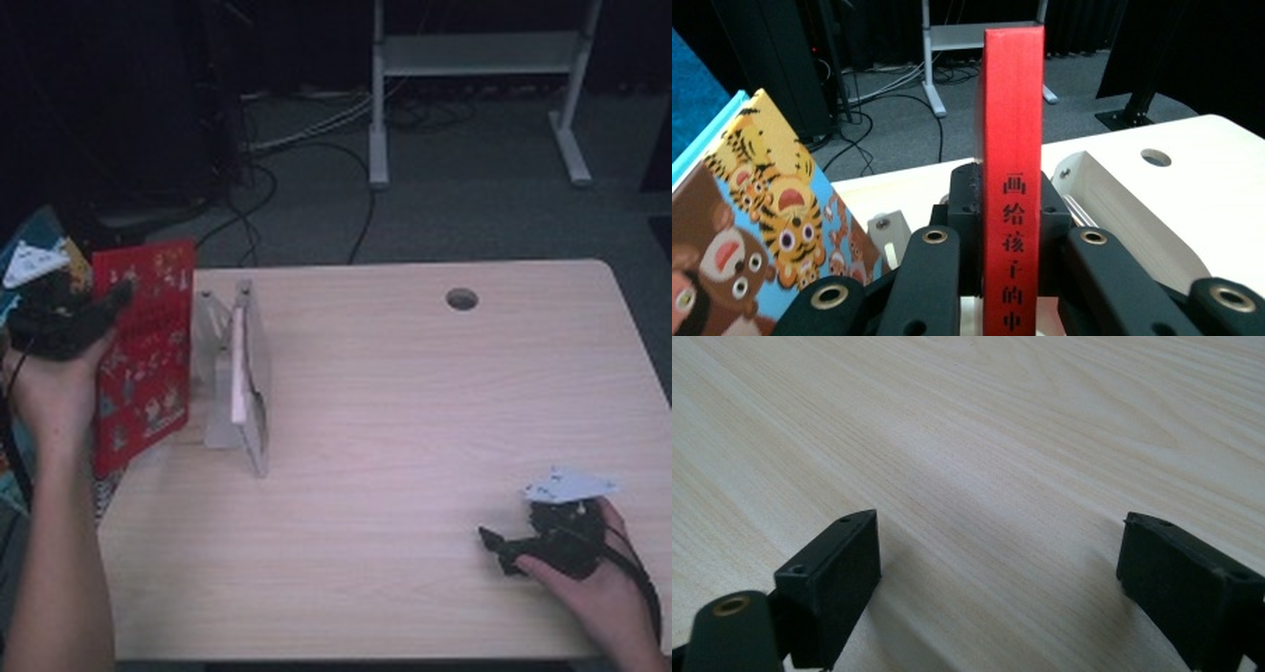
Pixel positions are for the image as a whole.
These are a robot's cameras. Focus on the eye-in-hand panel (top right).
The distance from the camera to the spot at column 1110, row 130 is 68.2 inches.
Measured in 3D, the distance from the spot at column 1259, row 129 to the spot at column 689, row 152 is 59.7 inches.
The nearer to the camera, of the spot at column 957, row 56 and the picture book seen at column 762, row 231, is the picture book seen at column 762, row 231.
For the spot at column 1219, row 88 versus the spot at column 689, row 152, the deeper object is the spot at column 1219, row 88.
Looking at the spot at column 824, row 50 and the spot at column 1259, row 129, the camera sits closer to the spot at column 1259, row 129.
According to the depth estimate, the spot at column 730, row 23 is 40.8 inches from the camera.
